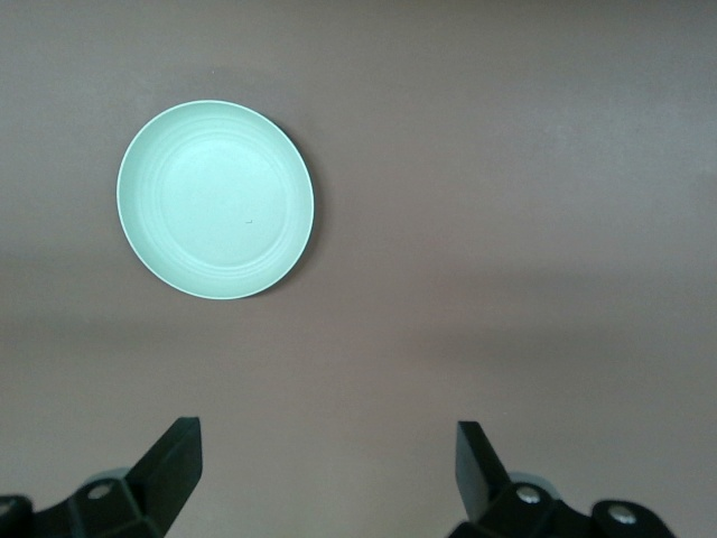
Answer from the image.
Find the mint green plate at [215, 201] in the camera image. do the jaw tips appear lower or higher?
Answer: lower
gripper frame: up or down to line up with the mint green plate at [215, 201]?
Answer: up
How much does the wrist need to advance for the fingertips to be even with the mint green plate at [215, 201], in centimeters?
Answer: around 36.5 cm
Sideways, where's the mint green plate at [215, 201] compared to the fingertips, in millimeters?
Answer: 159 mm to the left
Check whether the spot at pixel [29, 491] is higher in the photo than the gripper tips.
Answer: no
